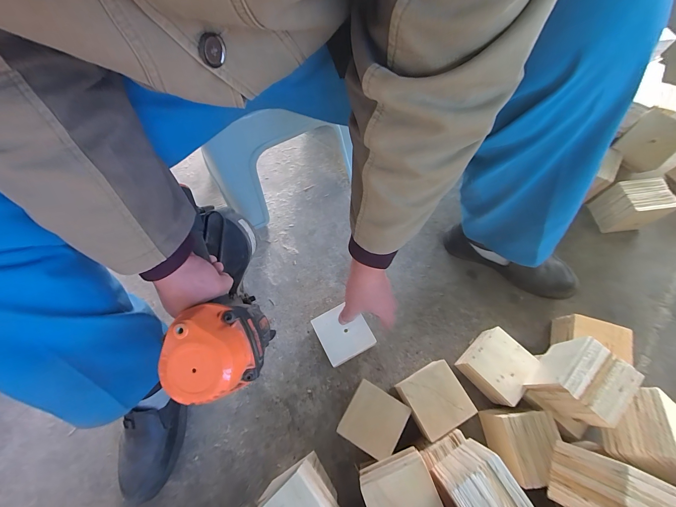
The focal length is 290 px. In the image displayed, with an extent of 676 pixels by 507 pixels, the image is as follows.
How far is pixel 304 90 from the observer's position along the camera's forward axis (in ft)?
1.231

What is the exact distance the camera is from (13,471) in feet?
1.742

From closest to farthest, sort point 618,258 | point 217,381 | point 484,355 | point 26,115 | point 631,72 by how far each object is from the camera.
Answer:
point 26,115 → point 631,72 → point 217,381 → point 484,355 → point 618,258

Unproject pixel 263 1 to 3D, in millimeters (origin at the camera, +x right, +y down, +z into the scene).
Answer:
(-39, -133, 153)

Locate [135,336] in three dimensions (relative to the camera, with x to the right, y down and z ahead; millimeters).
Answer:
(-304, 125, 433)

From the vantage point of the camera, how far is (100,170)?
26.1 cm

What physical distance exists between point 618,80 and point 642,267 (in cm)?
71.0

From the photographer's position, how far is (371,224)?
0.356 meters

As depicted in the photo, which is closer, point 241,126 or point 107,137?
point 107,137

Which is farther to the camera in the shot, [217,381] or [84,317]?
[84,317]

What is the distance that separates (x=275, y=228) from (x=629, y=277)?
2.794 ft

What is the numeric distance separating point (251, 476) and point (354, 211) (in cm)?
51.5

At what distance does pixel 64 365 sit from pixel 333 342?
380 millimetres

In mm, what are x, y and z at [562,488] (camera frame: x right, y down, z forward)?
(318, 333, 408)

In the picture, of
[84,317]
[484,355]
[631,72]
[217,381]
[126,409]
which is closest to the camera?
[631,72]

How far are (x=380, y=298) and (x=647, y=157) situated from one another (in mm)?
747

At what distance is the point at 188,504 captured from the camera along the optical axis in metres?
0.505

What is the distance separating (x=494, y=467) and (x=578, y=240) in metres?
0.607

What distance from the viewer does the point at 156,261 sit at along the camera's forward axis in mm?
327

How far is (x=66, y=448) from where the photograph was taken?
1.761 ft

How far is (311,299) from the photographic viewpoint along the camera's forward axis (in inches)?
25.51

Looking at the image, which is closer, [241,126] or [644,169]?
[241,126]

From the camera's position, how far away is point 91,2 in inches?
5.97
